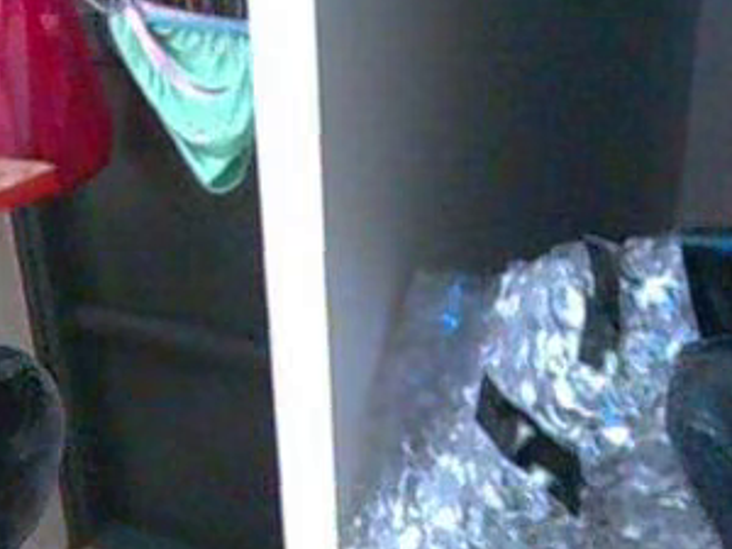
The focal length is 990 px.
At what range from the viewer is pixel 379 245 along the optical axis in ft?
0.861

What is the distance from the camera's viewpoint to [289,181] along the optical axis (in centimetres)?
24.0

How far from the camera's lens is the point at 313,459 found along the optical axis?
25.5 centimetres

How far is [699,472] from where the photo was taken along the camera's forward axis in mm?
97

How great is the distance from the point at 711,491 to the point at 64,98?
3.008 ft

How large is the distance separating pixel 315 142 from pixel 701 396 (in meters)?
0.154

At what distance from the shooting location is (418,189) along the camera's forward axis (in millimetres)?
274

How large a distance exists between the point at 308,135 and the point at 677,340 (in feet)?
0.403

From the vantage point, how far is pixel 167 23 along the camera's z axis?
0.874 m

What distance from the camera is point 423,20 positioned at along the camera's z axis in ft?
0.865

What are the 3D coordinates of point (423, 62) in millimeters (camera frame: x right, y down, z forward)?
(15, -57, 267)

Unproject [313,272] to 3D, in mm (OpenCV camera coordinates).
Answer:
(-13, -1, 243)

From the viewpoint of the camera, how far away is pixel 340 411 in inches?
10.02

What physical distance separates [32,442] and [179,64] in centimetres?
82.2

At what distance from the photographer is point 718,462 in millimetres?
92

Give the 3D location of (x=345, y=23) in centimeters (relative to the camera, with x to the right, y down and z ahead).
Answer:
(-0.5, -6.0, 23.8)
